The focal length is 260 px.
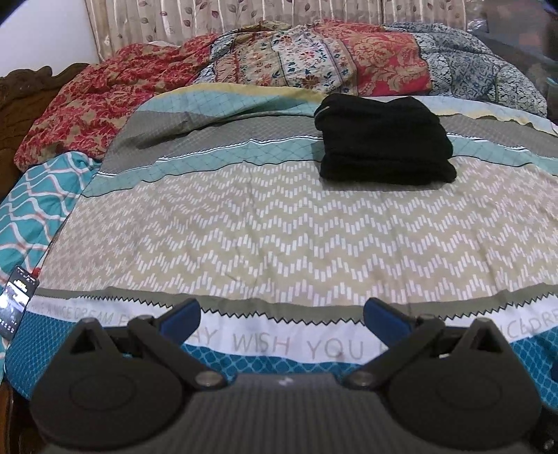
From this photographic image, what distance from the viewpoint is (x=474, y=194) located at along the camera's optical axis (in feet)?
1.021

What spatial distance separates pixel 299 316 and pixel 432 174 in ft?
0.939

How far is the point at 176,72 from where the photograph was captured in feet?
2.365

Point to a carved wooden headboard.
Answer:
(24, 81)

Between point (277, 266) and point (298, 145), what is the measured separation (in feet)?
0.917

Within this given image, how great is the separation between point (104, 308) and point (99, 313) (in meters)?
0.010

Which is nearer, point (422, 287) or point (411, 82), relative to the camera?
point (422, 287)

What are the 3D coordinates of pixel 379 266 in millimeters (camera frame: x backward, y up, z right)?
(-277, -28, 103)

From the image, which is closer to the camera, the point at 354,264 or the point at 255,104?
the point at 354,264

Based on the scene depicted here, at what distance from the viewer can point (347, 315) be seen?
24.5cm

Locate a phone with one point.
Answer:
(15, 306)

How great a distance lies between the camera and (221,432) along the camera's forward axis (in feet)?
0.138

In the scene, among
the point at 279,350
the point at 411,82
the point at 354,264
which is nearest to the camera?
the point at 279,350

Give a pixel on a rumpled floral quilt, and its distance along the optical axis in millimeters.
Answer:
[279, 63], 555 millimeters

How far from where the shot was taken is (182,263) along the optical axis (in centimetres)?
31.2

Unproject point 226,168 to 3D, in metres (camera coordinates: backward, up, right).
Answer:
(-0.461, 0.134, -0.110)

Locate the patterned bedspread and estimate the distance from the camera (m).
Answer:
(279, 227), 0.336 m

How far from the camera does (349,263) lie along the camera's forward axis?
0.943ft

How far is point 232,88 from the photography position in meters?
0.575

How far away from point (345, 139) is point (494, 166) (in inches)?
11.73

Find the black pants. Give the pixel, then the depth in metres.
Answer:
[384, 141], 0.333 metres

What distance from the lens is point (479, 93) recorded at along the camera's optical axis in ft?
1.723
